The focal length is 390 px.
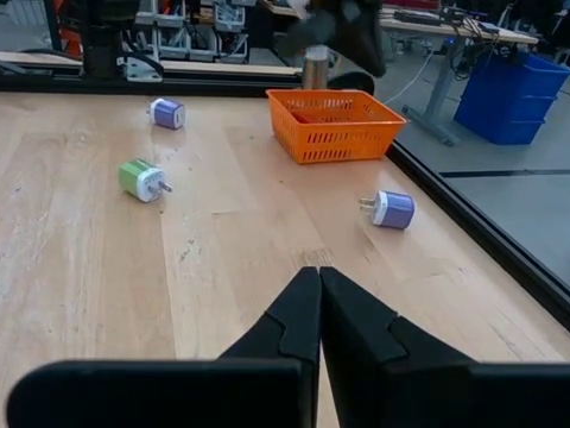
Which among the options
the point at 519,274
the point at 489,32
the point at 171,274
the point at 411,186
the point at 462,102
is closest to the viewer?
the point at 171,274

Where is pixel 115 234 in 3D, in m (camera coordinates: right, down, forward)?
(-0.143, 0.018, 0.323)

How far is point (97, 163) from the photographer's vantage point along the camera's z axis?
409 mm

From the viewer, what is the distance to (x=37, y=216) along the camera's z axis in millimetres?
327

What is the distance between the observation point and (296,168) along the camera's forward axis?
462 millimetres

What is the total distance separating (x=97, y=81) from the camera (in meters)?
0.551

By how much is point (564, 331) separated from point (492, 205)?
6.698ft

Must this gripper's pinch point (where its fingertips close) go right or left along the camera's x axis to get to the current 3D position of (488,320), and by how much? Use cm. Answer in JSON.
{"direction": "right", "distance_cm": 15.2}

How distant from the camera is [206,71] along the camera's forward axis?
2.146ft

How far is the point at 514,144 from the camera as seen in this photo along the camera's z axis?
291.9cm

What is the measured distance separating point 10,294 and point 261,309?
174 millimetres

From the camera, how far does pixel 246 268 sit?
0.313 meters

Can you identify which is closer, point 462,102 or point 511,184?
point 511,184

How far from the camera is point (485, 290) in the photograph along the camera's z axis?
0.331 m

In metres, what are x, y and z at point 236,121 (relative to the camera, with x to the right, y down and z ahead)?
(-0.069, -0.132, 0.551)

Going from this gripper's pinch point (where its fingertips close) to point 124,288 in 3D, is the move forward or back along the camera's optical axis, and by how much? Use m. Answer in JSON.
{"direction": "forward", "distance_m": 0.168}

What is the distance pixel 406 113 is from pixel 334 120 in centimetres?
271.6

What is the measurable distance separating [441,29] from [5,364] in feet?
8.310

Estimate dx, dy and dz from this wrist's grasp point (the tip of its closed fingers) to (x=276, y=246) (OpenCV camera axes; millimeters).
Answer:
(-17, 10, 231)

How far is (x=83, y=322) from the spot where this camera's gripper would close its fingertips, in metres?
0.206

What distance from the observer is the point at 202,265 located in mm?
308

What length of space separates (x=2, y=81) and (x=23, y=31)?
3299mm

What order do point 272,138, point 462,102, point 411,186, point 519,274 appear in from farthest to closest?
point 462,102
point 272,138
point 411,186
point 519,274

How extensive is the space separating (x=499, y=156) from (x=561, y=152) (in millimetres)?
639

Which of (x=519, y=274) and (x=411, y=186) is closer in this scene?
(x=519, y=274)

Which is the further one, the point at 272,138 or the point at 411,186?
the point at 272,138

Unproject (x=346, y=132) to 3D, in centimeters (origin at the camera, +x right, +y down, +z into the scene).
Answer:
(7.2, -9.6, 45.8)
